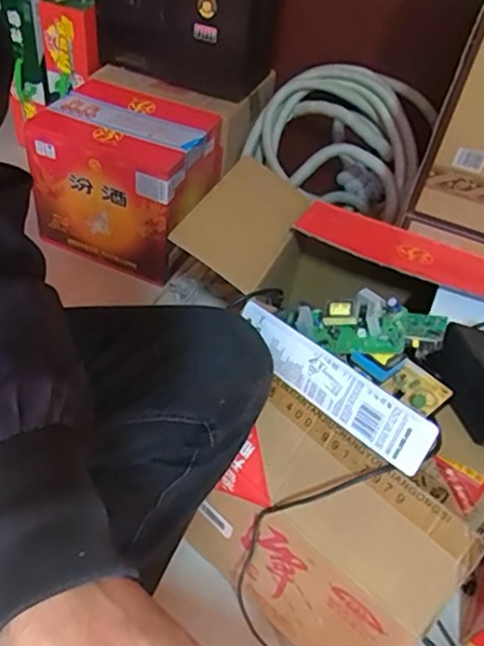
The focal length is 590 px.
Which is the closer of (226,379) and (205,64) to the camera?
(226,379)

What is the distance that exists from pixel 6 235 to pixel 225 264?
54.4cm

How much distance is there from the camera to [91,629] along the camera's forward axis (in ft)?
0.67

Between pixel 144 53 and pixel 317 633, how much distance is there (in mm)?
1094

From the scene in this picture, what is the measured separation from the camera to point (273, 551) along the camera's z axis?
0.68 meters

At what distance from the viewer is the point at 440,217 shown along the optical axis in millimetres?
957

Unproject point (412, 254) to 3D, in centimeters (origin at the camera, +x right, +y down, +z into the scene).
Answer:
(26.0, -10.6, 93.1)

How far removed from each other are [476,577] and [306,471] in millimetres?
448

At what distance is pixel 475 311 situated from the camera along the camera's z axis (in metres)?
0.89

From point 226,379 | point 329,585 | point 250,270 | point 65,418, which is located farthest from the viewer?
point 250,270

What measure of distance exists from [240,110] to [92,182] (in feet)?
1.21

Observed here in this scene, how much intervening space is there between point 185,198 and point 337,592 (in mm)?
774

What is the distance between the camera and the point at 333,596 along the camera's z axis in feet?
2.07

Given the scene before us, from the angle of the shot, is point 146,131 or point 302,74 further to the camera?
point 302,74

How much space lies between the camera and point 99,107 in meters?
1.13

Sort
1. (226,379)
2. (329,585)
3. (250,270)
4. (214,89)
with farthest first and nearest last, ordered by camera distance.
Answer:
(214,89) > (250,270) > (329,585) > (226,379)

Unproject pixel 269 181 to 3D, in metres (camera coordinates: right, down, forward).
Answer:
(0.044, -0.235, 0.978)

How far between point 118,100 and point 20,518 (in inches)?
43.33

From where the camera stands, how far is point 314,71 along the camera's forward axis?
1232mm

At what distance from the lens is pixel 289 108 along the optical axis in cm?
125.3

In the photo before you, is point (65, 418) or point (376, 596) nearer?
point (65, 418)

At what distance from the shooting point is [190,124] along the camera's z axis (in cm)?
115.8

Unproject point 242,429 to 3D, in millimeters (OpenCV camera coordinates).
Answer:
(-1, 106, 588)
